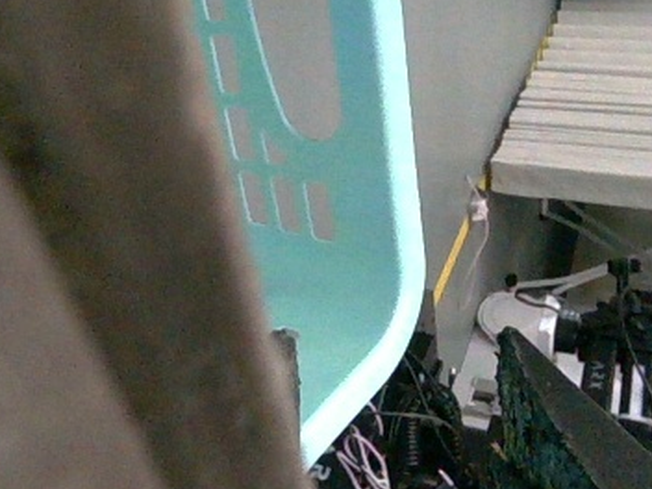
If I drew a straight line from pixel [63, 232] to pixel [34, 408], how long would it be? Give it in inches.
0.8in

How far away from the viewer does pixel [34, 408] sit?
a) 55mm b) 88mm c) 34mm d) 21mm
b)

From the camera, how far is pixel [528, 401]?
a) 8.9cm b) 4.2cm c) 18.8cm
a)

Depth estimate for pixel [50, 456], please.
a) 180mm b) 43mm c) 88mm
c)

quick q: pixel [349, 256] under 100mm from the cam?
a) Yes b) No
b)

